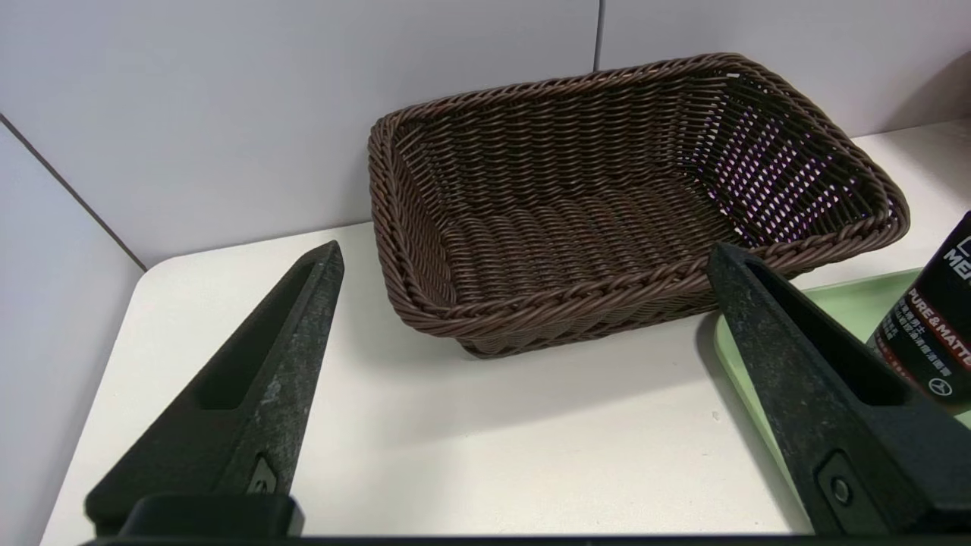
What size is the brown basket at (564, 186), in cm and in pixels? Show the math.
Real span ≈ 29.8 cm
Opposite edges: (378, 244), (864, 153)
Apparent span = √((864 − 378)² + (244 − 153)²) = 494 px
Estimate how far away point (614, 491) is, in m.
0.278
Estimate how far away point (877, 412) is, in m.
0.071
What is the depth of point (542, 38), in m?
0.344
